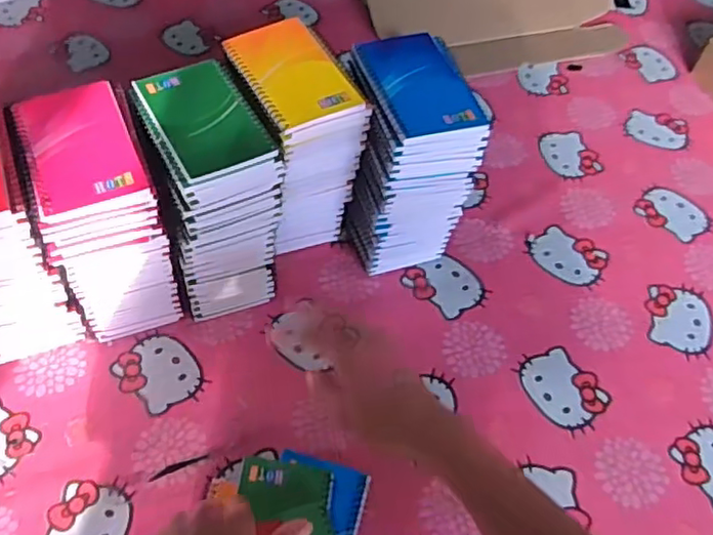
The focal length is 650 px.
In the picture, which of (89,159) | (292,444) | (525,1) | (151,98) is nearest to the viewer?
(89,159)

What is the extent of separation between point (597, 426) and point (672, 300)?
0.640 ft

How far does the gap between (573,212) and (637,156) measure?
15.3cm

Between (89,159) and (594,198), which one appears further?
(594,198)

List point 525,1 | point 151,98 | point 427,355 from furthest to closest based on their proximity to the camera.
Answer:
1. point 525,1
2. point 427,355
3. point 151,98

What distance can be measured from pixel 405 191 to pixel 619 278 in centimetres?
31.8

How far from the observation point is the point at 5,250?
0.504 m

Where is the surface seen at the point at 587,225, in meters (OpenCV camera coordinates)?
(0.280, -0.052, 0.815)

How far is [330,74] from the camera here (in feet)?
1.883

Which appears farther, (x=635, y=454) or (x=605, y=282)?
(x=605, y=282)

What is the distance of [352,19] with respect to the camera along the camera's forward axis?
99.2 centimetres

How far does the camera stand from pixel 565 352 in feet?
2.350

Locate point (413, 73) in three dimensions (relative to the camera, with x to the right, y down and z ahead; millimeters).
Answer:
(52, -178, 590)

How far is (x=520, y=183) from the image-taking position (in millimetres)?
843

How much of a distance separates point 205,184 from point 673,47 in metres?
0.854

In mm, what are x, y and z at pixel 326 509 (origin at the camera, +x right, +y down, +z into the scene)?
(-27, 206, 570)

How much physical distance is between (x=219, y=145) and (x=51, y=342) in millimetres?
283

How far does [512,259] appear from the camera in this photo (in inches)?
30.44

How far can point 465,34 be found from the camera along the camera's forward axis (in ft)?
3.262

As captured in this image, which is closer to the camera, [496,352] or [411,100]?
[411,100]

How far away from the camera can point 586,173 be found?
861 mm

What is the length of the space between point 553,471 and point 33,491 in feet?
1.569

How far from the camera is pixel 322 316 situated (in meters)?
0.694
